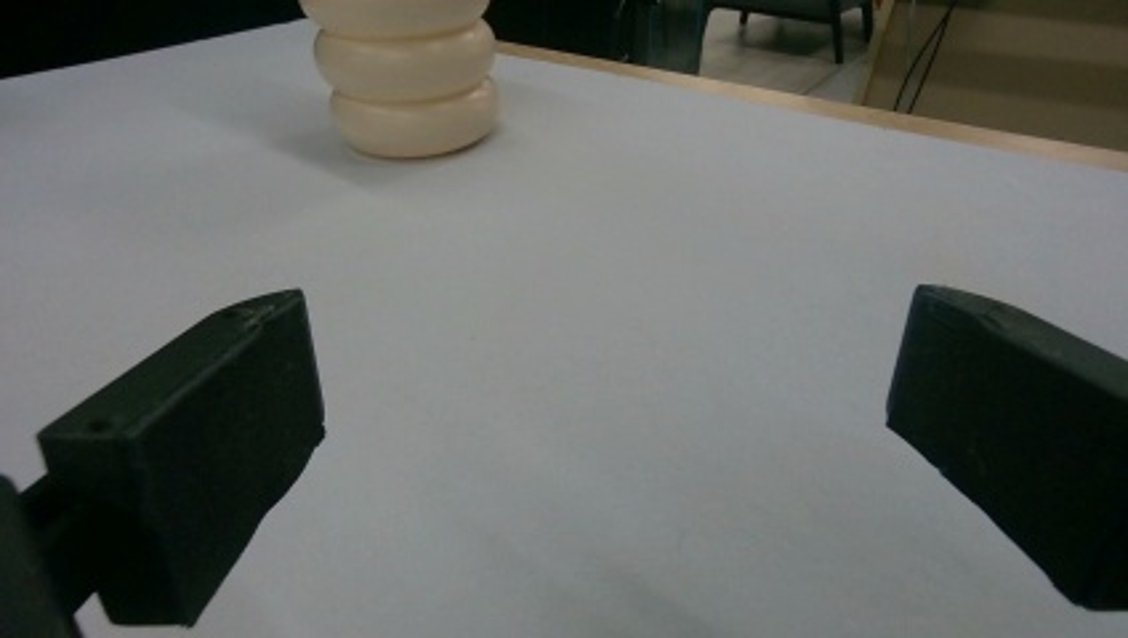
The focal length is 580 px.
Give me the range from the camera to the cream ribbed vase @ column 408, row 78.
30.4 cm
